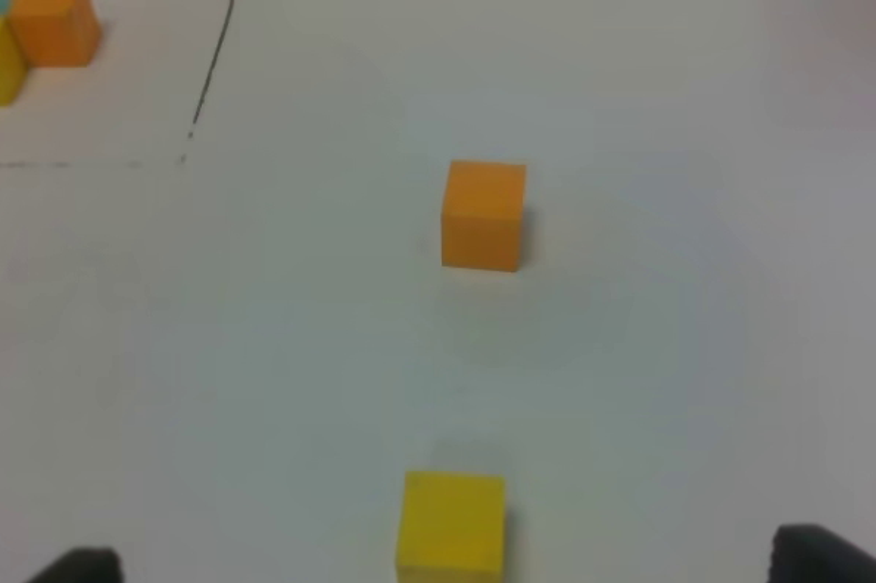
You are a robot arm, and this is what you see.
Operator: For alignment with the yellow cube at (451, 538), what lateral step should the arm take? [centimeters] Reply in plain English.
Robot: In the left-right direction, the yellow cube at (451, 538) is displaced from the claw by 1.6 centimeters to the right.
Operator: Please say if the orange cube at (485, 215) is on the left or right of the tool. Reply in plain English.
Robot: Compared with the jaws, the orange cube at (485, 215) is off to the right.
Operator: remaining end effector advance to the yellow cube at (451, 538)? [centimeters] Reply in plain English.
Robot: To be level with the yellow cube at (451, 538), the gripper must still advance 14.3 centimeters.
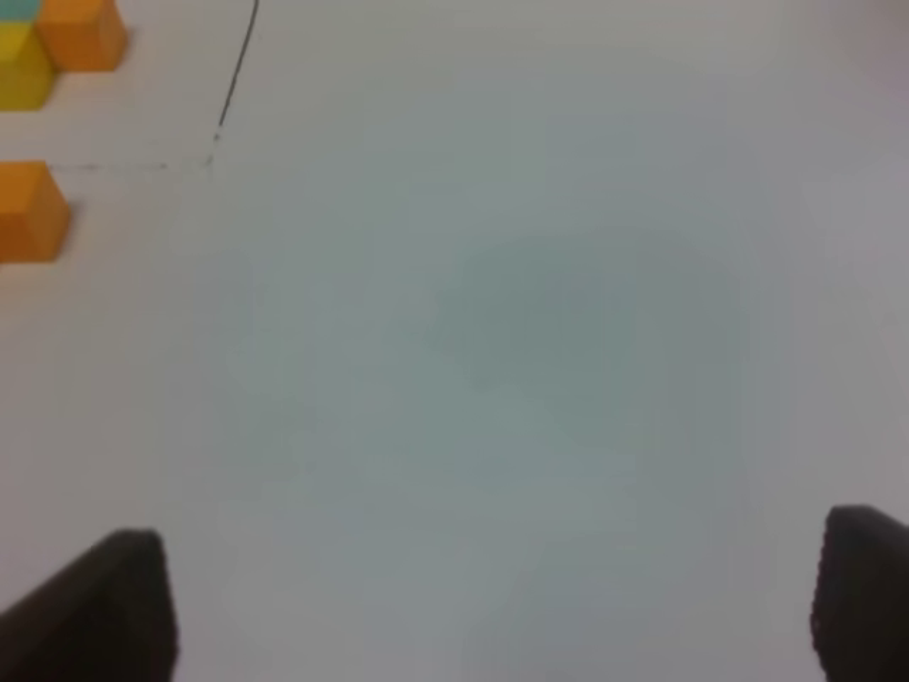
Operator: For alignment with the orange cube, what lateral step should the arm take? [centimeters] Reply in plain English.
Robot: In the left-right direction, the orange cube is displaced from the claw by 18.1 centimeters to the left.
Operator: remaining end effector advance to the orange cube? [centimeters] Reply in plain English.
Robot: To be level with the orange cube, the gripper must still advance 27.9 centimeters.
